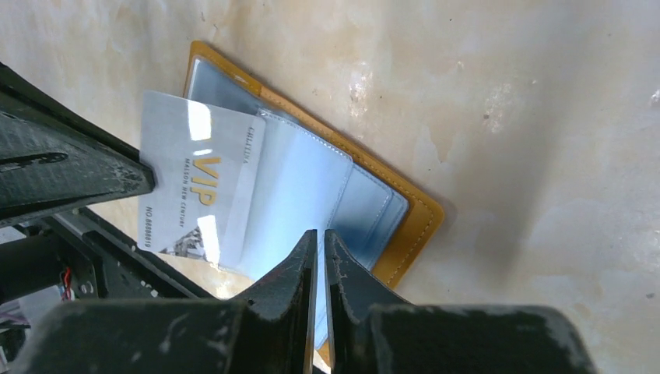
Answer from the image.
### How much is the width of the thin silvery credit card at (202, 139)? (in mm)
47 mm

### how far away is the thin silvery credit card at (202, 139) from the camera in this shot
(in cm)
15.5 cm

